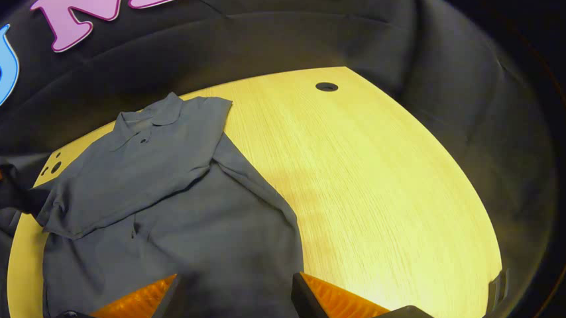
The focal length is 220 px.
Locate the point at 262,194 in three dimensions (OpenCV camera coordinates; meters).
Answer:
(-0.025, 0.051, 0.268)

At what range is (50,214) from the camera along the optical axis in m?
0.191

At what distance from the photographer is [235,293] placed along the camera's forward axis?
171mm

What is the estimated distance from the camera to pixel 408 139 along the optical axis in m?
0.351

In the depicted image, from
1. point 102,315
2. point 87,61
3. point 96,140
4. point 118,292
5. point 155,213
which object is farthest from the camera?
point 96,140

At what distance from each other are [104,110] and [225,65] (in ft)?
1.216

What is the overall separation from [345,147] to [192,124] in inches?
11.53

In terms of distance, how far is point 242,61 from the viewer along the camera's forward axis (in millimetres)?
496

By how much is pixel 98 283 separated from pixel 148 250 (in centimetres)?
10.6

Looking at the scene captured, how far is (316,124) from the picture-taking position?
1.258 ft

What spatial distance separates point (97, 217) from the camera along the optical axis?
229mm

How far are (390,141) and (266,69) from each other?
0.385 meters

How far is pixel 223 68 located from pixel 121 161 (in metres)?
0.358

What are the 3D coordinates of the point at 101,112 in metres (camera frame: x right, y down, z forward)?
(-0.501, -0.182, 0.435)

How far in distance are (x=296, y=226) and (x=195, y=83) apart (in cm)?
48.4

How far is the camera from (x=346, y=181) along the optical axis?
0.286m

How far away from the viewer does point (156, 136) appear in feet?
1.282

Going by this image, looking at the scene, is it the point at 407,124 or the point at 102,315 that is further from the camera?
the point at 407,124

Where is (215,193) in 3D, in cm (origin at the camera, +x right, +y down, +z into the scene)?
(-9.1, 5.2, 27.5)

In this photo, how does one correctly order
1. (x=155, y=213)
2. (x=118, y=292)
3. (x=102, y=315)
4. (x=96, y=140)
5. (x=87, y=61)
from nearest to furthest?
(x=102, y=315) → (x=118, y=292) → (x=155, y=213) → (x=87, y=61) → (x=96, y=140)

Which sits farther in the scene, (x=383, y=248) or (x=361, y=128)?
(x=361, y=128)

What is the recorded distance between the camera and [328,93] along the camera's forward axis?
470 mm

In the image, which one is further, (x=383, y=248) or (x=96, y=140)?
(x=96, y=140)
